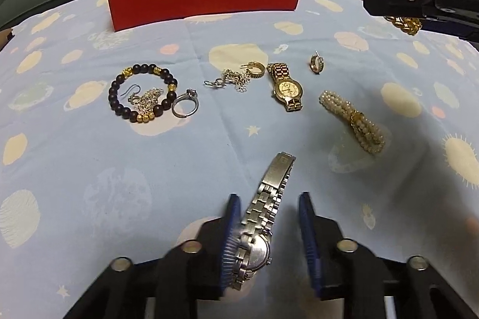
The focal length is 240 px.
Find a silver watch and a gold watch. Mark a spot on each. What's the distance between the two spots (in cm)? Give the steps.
Silver watch: at (258, 220), depth ~ 12.1 cm
Gold watch: at (288, 91), depth ~ 18.4 cm
Offset in the image plane ~ 8.3 cm
Depth offset = 18.4 - 12.1 = 6.3 cm
Distance = sqrt(offset in the image plane**2 + depth offset**2) = sqrt(8.3**2 + 6.3**2) = 10.4 cm
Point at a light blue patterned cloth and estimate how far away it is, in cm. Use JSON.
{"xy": [67, 188], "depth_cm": 11.4}
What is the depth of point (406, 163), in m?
0.17
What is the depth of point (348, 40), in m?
0.27
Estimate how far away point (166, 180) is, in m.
0.13
